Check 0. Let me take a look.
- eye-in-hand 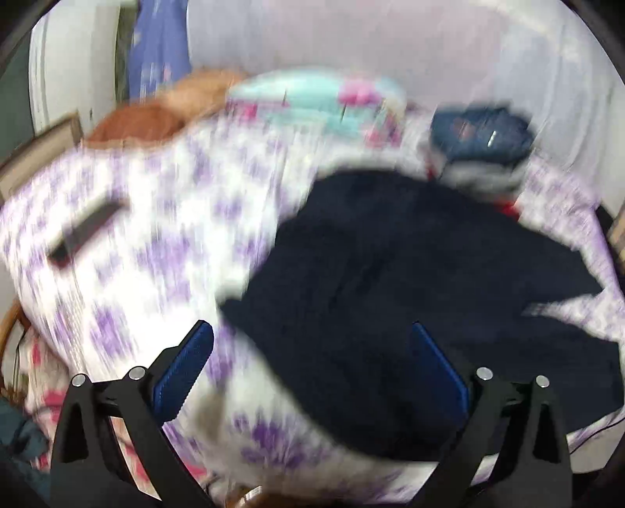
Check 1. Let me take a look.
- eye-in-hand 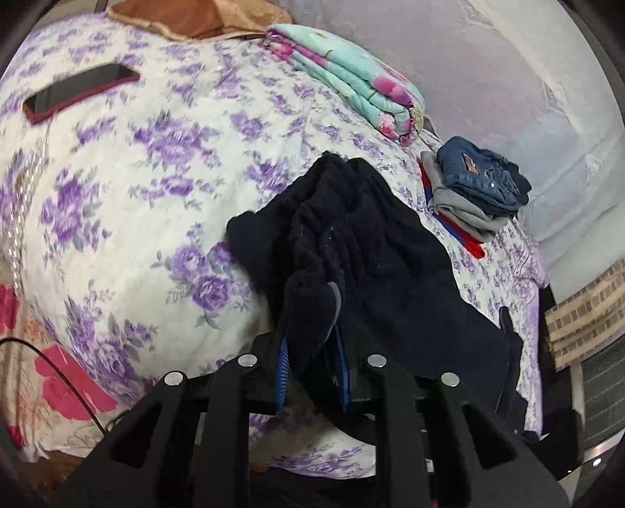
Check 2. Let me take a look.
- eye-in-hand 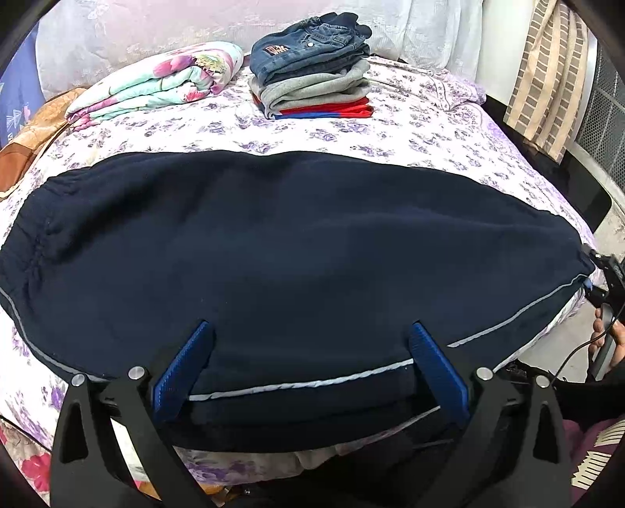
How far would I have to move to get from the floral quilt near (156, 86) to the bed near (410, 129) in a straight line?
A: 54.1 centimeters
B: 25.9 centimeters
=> A: 54.1 centimeters
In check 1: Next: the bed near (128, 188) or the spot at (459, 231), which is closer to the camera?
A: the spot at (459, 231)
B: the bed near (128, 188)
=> B: the bed near (128, 188)
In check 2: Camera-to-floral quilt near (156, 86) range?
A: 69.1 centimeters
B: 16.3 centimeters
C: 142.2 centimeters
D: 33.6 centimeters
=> D: 33.6 centimeters
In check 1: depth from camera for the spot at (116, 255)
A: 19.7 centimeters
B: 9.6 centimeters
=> B: 9.6 centimeters
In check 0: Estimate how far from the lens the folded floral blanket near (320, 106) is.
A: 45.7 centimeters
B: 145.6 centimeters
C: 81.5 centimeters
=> A: 45.7 centimeters
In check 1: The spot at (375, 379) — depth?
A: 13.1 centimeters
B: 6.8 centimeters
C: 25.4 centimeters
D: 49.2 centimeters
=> B: 6.8 centimeters
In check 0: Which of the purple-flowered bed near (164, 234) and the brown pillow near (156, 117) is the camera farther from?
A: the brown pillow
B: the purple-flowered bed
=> A: the brown pillow
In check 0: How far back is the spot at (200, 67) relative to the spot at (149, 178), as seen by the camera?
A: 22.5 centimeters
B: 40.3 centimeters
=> B: 40.3 centimeters
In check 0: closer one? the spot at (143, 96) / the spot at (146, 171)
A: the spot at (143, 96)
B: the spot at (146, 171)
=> B: the spot at (146, 171)
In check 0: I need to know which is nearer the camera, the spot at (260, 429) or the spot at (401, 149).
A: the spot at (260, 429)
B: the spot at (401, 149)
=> A: the spot at (260, 429)
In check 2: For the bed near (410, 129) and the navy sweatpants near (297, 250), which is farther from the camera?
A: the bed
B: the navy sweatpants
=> A: the bed
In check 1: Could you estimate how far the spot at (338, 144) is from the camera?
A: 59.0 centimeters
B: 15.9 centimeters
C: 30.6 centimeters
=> C: 30.6 centimeters
